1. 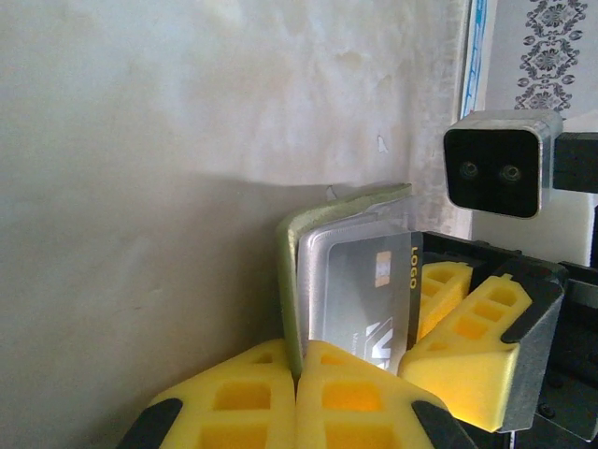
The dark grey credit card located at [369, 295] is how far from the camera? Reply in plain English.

From the viewpoint of this photo, the dark grey credit card located at [369, 295] is 10.6 cm away.

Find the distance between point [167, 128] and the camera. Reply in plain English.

Looking through the camera, point [167, 128] is about 6.5 cm away.

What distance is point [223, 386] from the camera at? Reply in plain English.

From the lens, point [223, 386] is about 7.1 cm away.

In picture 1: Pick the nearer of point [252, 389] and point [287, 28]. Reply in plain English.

Of point [252, 389] and point [287, 28], the one in front from the camera's view is point [252, 389].

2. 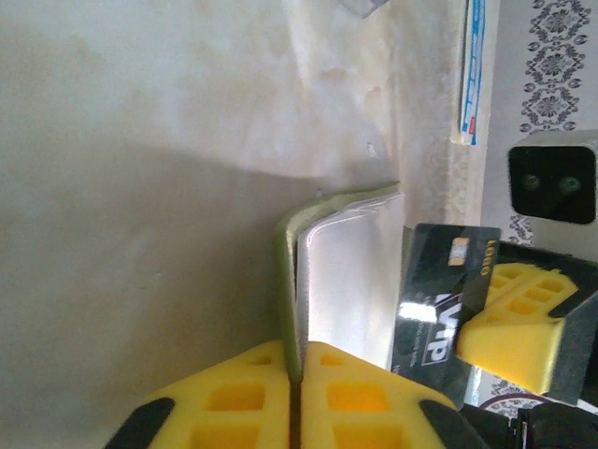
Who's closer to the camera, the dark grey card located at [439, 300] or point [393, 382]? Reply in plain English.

The nearer to the camera, of the dark grey card located at [439, 300] and point [393, 382], is point [393, 382].

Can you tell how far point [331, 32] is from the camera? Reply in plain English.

From the lens, point [331, 32] is about 13.3 cm away.

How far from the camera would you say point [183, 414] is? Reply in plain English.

The camera's distance to point [183, 414] comes out to 6.0 cm.

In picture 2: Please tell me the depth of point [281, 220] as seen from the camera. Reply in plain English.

Point [281, 220] is at a depth of 11.5 cm.

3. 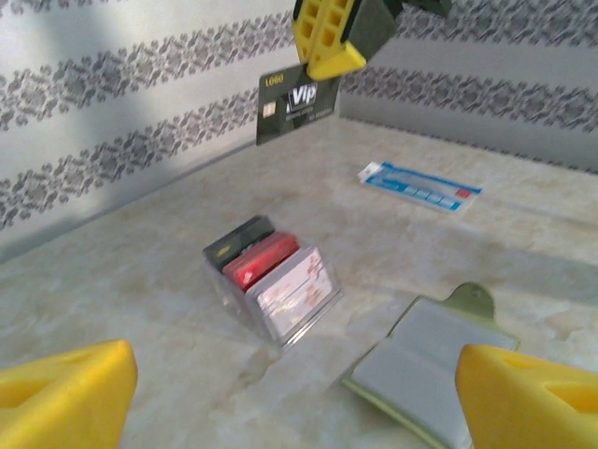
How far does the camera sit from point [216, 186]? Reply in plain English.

The distance from the camera to point [216, 186] is 67.6 cm.

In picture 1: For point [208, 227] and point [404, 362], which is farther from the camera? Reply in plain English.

In terms of distance to the camera, between point [208, 227] and point [404, 362] the larger belongs to point [404, 362].

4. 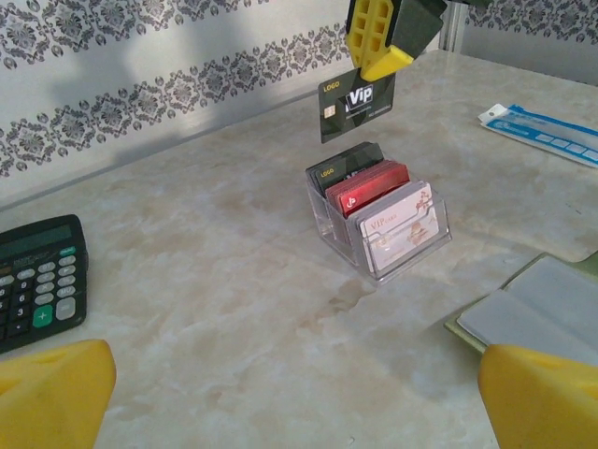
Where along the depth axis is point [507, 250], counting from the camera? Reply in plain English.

Point [507, 250] lies at roughly 36.5 cm from the camera.

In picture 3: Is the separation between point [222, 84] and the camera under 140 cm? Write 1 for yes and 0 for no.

1

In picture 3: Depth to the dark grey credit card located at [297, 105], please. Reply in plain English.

Along the camera's viewing axis, the dark grey credit card located at [297, 105] is 27.0 cm out.

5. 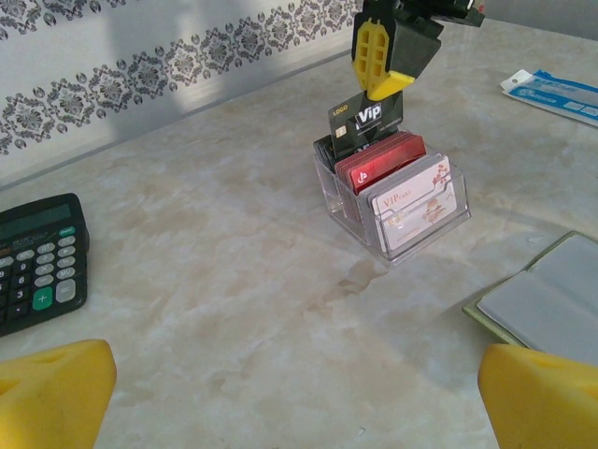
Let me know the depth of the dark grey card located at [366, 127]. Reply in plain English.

The scene depth at the dark grey card located at [366, 127] is 35.0 cm.

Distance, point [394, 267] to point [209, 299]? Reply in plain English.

A string stretched from point [394, 267] to point [209, 299] would measure 17.0 cm.

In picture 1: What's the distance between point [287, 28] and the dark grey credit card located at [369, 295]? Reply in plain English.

The actual distance between point [287, 28] and the dark grey credit card located at [369, 295] is close to 7.5 cm.

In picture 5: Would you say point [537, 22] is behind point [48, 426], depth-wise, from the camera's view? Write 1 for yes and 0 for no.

1

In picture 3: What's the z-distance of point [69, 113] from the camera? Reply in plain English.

As far as I can tell, point [69, 113] is 57.0 cm from the camera.

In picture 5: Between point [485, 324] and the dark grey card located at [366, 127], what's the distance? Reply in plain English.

Between point [485, 324] and the dark grey card located at [366, 127], the distance is 20.0 cm.

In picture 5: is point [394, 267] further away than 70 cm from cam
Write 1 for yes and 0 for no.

0

